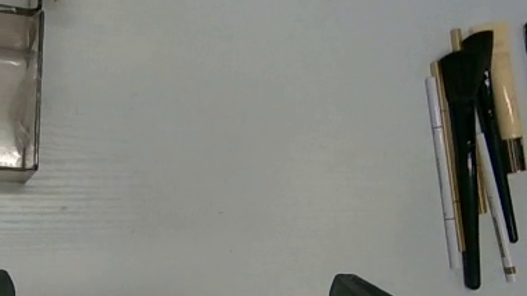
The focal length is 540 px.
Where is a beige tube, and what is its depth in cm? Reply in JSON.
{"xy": [502, 61], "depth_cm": 43.7}
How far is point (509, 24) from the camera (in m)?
0.46
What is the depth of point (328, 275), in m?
0.39
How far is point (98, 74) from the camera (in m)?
0.34
